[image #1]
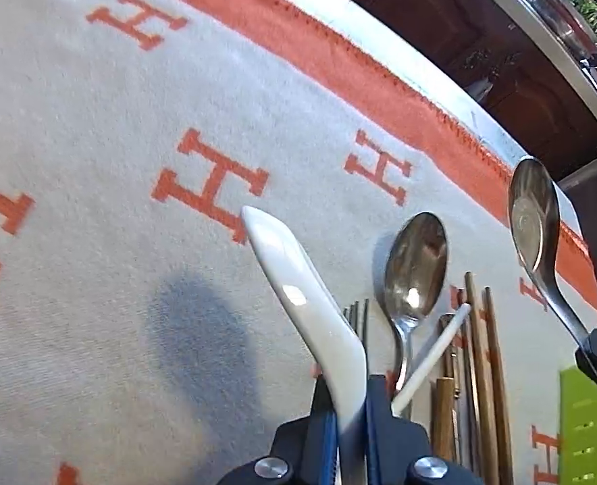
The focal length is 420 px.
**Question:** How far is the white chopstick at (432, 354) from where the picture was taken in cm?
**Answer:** 19.4 centimetres

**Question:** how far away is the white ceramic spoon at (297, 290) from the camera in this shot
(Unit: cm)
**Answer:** 11.5 centimetres

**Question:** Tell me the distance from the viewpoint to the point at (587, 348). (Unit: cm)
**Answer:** 14.7 centimetres

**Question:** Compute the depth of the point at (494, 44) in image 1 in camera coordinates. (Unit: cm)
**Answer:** 71.6 centimetres

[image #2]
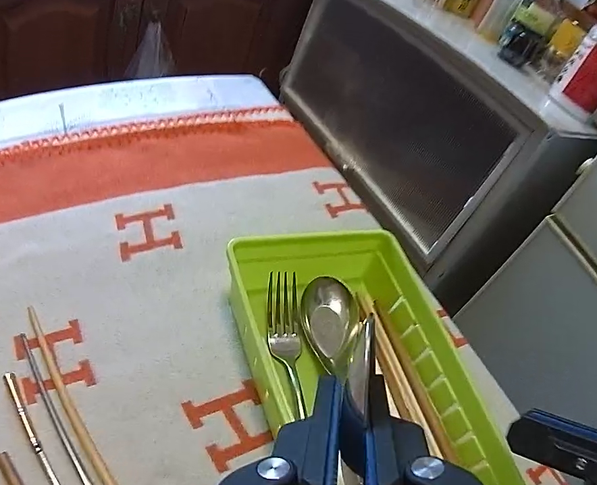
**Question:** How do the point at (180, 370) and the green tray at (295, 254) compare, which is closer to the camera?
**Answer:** The point at (180, 370)

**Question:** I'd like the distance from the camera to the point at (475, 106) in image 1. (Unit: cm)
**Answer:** 42.7 centimetres

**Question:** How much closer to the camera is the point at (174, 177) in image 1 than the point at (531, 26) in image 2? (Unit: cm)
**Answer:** 39.1 centimetres

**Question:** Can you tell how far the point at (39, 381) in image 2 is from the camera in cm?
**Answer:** 19.5 centimetres

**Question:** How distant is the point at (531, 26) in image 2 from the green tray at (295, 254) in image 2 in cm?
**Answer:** 62.1 centimetres

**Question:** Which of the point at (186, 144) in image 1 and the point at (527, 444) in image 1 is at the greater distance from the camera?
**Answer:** The point at (527, 444) in image 1

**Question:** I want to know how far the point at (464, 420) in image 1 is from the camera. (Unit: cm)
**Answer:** 19.2 centimetres

